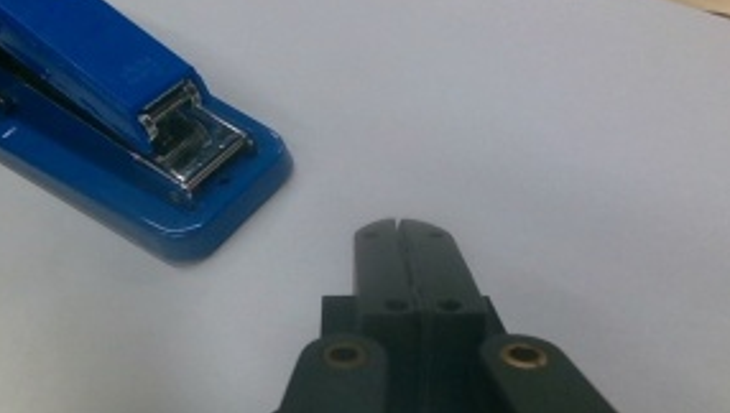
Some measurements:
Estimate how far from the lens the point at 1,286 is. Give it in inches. 5.7 in.
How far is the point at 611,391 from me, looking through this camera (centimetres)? 12.7 cm.
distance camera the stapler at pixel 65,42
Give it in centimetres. 14.2 cm.
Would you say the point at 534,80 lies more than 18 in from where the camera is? No.
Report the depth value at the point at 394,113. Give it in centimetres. 18.8 cm.
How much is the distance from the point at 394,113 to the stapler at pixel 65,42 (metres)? 0.099 m.
